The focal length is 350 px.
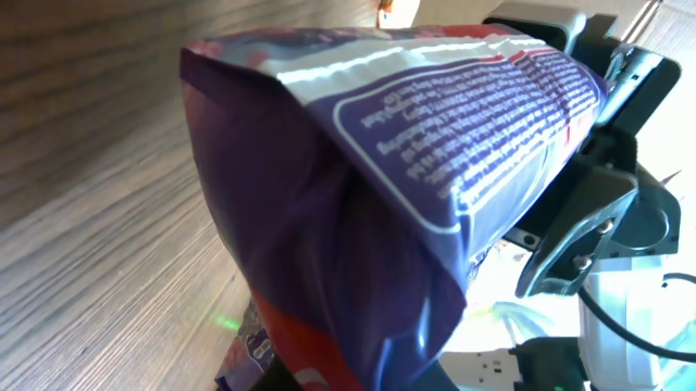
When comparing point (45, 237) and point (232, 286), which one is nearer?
point (45, 237)

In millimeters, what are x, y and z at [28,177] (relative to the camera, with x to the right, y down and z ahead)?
(-88, -5, 96)

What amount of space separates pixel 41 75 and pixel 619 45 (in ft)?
0.90

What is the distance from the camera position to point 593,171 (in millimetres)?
162

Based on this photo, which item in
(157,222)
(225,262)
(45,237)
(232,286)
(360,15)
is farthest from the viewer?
(360,15)

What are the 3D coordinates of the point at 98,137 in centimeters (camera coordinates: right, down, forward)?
(-8.1, -1.9, 11.4)

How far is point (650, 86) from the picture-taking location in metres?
0.23

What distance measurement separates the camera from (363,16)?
44.1 centimetres

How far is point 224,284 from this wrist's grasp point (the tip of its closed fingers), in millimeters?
224

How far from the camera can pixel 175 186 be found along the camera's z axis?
0.17 meters

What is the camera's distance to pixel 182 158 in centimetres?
16.5

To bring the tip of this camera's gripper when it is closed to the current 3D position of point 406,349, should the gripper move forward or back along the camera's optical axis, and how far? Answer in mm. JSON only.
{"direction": "back", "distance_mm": 37}

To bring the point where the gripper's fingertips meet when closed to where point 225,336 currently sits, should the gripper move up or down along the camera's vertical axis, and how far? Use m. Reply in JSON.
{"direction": "down", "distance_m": 0.107}

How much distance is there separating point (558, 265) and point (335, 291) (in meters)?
0.16

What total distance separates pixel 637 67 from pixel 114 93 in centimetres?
28.7

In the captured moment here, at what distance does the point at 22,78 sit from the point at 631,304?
0.41m

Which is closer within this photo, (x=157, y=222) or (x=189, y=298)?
(x=157, y=222)

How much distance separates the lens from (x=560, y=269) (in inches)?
6.91

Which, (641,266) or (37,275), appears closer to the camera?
(37,275)

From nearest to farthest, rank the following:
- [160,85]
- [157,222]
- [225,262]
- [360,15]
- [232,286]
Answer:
[160,85] → [157,222] → [225,262] → [232,286] → [360,15]

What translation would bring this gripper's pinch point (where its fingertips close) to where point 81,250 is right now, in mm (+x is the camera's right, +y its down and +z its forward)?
(-94, -15, 28)

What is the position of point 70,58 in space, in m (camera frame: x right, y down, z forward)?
(-0.076, -0.038, 0.095)

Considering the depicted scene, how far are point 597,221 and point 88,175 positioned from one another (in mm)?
196

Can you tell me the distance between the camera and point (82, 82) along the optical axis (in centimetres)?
10.1

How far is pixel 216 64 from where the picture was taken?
0.06 m

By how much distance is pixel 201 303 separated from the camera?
258 millimetres
